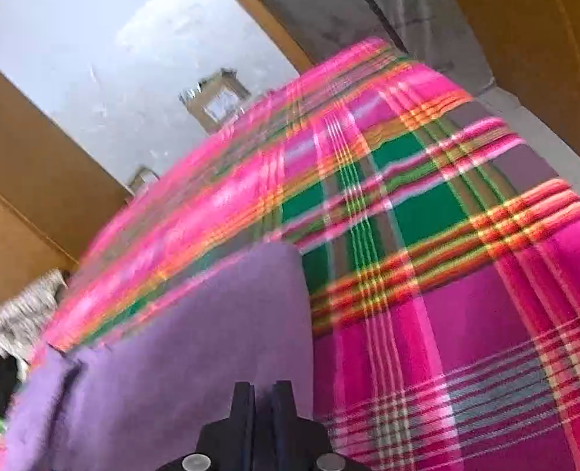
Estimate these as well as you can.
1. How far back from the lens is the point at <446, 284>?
14.1 cm
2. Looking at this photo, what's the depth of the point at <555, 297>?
10.5 cm
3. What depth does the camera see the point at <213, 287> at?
19.3 cm
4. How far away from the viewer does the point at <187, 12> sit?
116.9 cm
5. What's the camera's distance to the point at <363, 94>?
35.3 cm
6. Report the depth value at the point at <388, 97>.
30.2 cm
